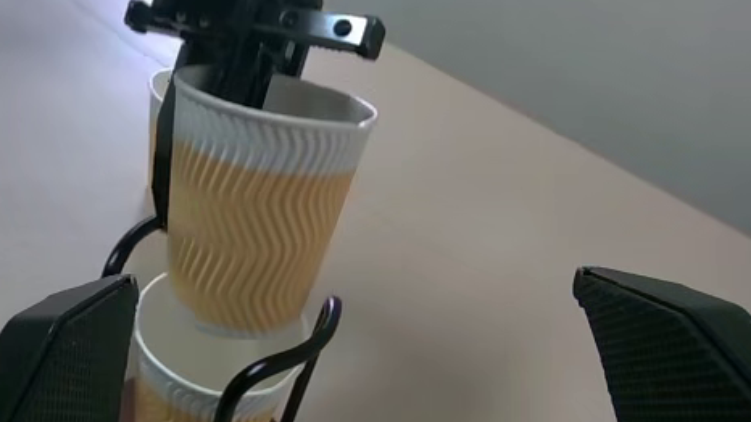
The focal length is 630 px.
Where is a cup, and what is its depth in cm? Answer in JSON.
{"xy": [260, 186], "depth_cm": 20.0}
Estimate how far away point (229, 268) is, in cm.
21.8
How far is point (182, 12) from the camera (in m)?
0.22
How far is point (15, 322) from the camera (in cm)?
7.7
